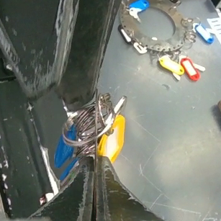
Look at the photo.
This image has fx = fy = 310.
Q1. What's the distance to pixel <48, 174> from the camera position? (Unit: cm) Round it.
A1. 42

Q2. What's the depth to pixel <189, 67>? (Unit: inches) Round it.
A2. 23

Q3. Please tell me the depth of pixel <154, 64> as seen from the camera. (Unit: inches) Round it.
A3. 22

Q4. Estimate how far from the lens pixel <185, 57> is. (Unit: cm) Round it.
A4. 59

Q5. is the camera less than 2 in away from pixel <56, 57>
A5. no

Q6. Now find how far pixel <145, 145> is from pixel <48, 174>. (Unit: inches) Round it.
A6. 6

